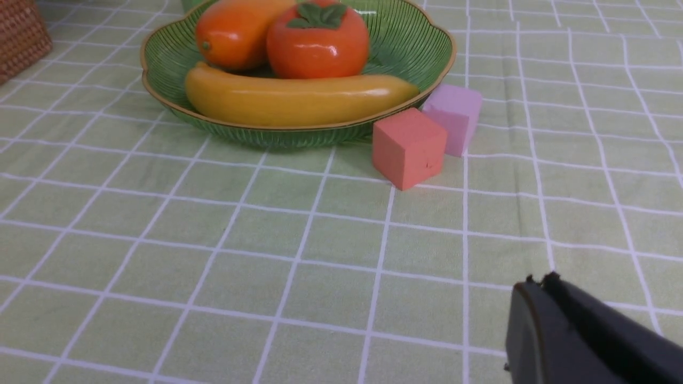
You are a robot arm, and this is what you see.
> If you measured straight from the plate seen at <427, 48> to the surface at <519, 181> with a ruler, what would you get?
0.159 m
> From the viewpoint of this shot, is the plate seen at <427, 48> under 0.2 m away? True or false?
false
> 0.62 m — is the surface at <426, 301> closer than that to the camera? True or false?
true
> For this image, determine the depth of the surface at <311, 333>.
0.246 m
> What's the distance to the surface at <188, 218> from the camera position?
0.306 m
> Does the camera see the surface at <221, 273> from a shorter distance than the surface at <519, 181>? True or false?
true
